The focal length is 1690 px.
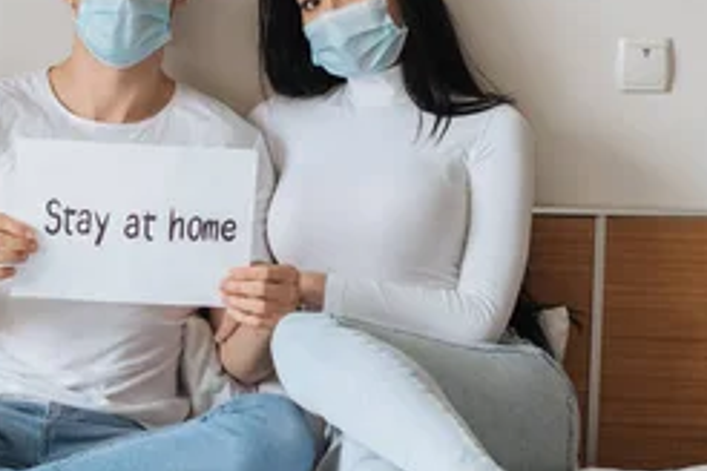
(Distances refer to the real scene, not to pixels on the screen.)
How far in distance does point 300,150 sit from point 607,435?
67cm

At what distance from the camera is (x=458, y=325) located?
2.35 m

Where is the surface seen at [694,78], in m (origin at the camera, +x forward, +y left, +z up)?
(2.68, -0.53, 0.24)

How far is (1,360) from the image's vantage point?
7.64 ft

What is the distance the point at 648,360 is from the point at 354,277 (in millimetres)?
570

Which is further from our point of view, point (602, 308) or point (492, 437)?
point (602, 308)

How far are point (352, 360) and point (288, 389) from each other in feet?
0.51

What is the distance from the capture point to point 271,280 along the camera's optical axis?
7.32 feet

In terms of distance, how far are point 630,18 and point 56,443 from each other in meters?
1.11

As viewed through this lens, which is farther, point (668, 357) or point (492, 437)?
point (668, 357)

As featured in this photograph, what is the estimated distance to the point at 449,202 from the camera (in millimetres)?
2452

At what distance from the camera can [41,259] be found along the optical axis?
220cm

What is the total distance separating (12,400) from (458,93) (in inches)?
31.7

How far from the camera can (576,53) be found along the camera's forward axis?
2.65 meters

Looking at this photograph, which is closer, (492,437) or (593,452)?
(492,437)

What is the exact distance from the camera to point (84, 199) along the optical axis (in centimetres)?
220

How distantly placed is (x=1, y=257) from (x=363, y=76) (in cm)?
65

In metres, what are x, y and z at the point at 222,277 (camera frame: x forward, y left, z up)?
(2.23, 0.17, -0.06)

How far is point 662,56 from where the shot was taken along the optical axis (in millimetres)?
2653

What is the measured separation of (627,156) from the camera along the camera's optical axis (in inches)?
105

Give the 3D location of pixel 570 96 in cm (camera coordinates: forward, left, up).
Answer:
(266, -34, 22)
